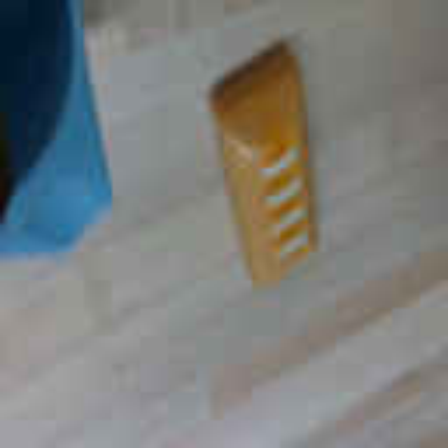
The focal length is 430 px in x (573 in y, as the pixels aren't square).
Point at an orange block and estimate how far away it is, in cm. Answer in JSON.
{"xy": [260, 110], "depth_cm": 22.0}
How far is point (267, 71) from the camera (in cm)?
22.3
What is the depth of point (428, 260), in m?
0.35
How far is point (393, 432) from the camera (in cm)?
44.5
